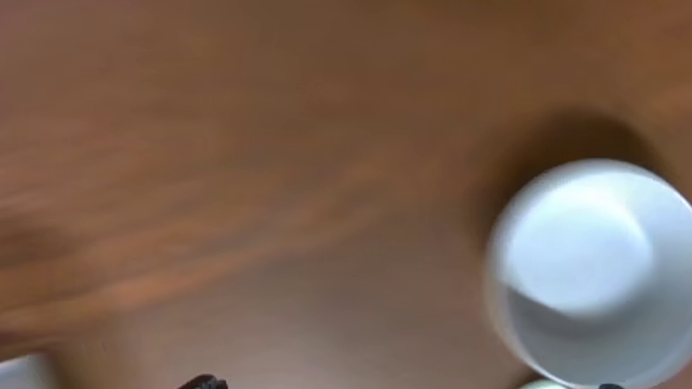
Question: Is the surface at [201, 128] more distant from the camera than 70 cm? Write 1 for yes and 0 for no.
Answer: 0

Question: the depth at the surface at [67, 104] in cm? Just the number.
Answer: 34.3

Question: Say the depth of the surface at [267, 219]. In cm, please. Just the number.
Answer: 33.4

Question: how far away is the surface at [612, 131] from the camera in this shot
In cm, please. Just the number.
Answer: 32.3

